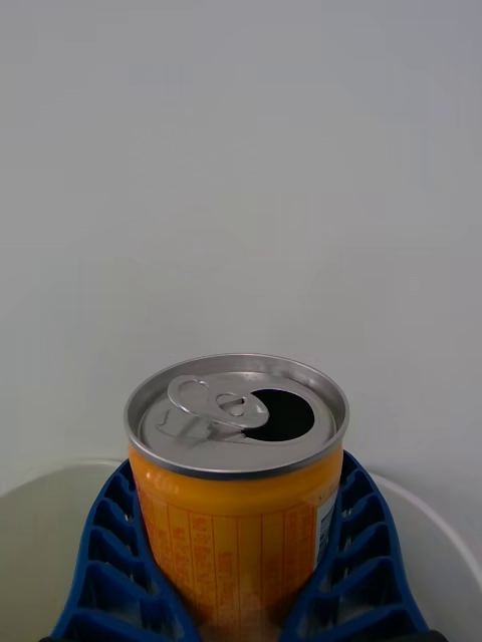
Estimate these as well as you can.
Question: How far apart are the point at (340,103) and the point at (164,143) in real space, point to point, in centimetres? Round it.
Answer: approx 11 cm

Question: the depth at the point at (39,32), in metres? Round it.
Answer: The depth is 0.25 m.

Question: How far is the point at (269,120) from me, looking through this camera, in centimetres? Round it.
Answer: The camera is 23 cm from the point at (269,120).

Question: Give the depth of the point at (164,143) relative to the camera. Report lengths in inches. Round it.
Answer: That's 10 in.

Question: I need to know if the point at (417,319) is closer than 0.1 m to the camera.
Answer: No.

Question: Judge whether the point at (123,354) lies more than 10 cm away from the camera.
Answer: Yes.

